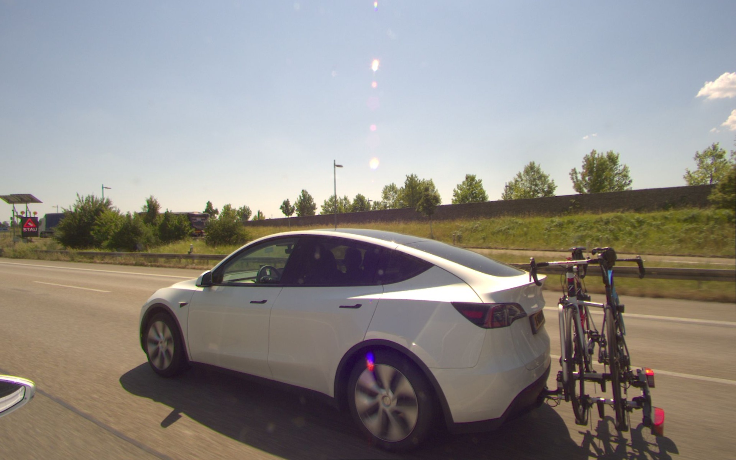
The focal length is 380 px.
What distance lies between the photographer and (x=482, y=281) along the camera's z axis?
101 inches

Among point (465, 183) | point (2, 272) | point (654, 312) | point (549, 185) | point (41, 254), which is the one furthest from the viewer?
point (465, 183)

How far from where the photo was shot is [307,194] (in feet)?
208

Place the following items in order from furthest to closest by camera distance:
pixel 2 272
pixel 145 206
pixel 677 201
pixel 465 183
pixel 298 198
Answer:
pixel 465 183
pixel 298 198
pixel 145 206
pixel 677 201
pixel 2 272

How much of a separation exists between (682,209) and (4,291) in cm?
3889

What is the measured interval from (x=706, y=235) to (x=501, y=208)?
16.3 metres

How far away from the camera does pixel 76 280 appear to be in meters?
15.7

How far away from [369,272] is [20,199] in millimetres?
53833

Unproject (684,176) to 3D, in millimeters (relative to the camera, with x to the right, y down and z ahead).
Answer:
(40433, -7508, 48136)

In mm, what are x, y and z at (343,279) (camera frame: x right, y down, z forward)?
(-205, 337, 3107)

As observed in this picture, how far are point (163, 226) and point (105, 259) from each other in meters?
6.92

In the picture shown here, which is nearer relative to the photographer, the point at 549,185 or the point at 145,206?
the point at 145,206

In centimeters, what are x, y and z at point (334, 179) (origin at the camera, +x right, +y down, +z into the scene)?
(-248, -405, 2763)

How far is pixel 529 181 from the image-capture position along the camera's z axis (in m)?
59.4

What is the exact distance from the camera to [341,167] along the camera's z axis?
1108 inches

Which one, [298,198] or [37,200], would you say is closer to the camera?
[37,200]

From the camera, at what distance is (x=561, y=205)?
34.3 m

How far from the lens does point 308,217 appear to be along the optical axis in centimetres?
5944

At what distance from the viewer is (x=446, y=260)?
2.74 meters

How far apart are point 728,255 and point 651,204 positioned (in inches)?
418

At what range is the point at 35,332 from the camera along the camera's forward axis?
250 inches

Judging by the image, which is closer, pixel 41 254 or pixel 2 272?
pixel 2 272

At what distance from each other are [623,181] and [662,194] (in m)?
25.2
